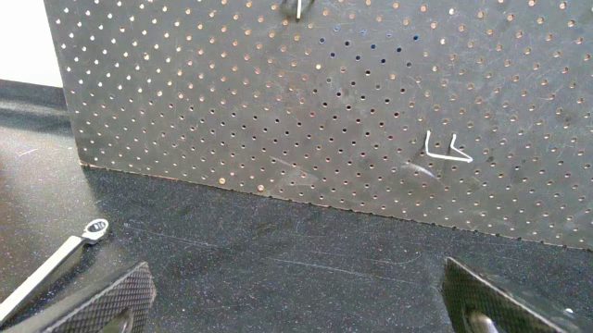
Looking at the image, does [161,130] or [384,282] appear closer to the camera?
[384,282]

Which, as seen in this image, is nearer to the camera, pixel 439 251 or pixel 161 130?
pixel 439 251

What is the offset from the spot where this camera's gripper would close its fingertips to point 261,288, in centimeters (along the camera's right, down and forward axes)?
(-2.6, 7.4, 17.4)

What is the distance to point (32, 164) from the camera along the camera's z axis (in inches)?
16.01

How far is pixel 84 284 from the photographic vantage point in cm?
25.9

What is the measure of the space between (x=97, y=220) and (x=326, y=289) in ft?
0.834

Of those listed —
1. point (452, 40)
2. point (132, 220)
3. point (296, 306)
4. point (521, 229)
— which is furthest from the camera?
point (521, 229)

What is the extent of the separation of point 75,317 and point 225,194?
0.318 metres

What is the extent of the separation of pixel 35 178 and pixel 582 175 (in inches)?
25.33

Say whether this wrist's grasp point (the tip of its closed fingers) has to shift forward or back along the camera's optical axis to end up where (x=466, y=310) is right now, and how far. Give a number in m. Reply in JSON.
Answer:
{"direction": "back", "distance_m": 0.019}

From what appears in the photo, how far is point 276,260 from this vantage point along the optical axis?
0.300 m

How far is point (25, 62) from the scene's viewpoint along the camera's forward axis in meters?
0.513

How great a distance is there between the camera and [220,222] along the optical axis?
0.341 meters

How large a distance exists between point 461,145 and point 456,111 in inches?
1.57

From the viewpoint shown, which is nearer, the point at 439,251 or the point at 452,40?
the point at 452,40

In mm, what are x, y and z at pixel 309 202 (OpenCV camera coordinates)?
(25, 45, 386)

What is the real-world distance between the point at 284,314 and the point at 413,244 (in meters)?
0.172

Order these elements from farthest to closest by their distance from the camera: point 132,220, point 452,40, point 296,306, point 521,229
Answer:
point 521,229
point 132,220
point 452,40
point 296,306

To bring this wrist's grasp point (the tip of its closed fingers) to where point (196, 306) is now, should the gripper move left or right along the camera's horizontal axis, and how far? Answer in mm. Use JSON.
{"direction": "left", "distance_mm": 78}

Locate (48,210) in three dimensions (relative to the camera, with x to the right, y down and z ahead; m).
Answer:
(-0.270, 0.048, 0.332)

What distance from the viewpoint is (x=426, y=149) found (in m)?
0.333

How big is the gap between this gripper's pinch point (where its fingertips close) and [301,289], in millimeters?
192

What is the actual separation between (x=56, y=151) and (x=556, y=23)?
0.622m

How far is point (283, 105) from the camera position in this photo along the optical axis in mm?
338

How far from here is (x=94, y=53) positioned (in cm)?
34.4

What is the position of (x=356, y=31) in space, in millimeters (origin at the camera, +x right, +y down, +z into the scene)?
(65, -134, 295)

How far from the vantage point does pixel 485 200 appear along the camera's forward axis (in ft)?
1.141
